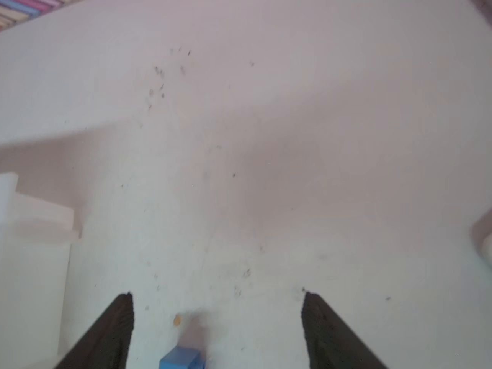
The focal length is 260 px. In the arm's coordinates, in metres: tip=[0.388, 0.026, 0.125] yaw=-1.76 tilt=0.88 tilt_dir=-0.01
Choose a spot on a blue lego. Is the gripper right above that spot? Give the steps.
Blue lego: pixel (181, 364)
Going straight down, the gripper lands at: (243, 291)
Offset right in the image ≈ -0.038 m
Offset up in the image ≈ -0.038 m
Image right, in the arm's axes = (cos(yaw), sin(yaw)) = (cos(-1.76), sin(-1.76)) = (-0.188, -0.982)
Image up, in the arm's axes = (-sin(yaw), cos(yaw)) = (0.982, -0.188)
Move = offset right × image right + offset up × image up = -0.038 × (-0.188, -0.982) + (-0.038) × (0.982, -0.188) = (-0.030, 0.044) m
Target = tip + move = (0.388, 0.026) + (-0.030, 0.044) = (0.358, 0.070) m
Distance to move = √((-0.030)² + 0.044²) = 0.053 m
Lined up (within 0.02 m)? 0.053 ≥ 0.02, so no
